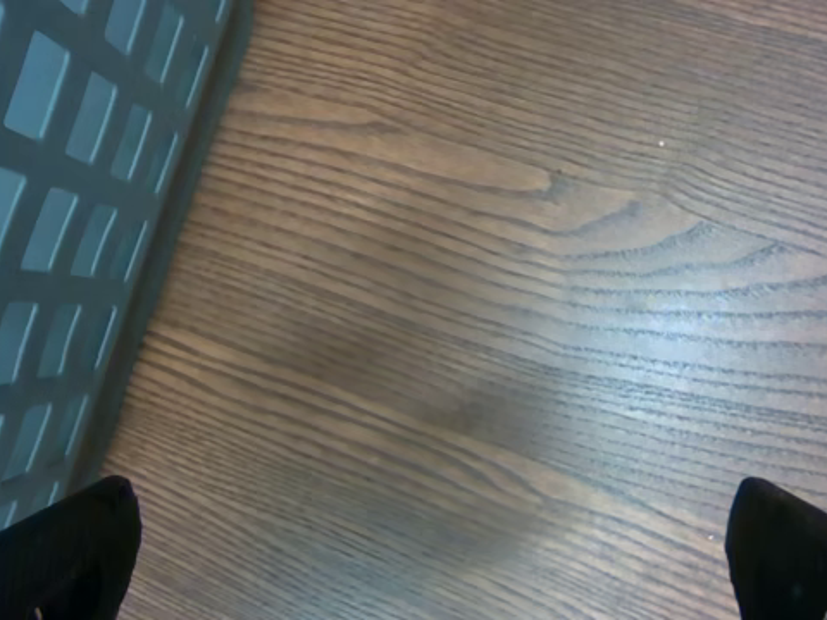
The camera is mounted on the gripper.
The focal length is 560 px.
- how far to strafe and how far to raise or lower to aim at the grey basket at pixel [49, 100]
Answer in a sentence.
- You point straight at the grey basket at pixel [49, 100] after moving 4.0 in to the left and 2.3 in up.
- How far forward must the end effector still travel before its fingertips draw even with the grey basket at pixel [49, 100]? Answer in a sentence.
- The axial distance from the jaws to the grey basket at pixel [49, 100] is 3.6 in.
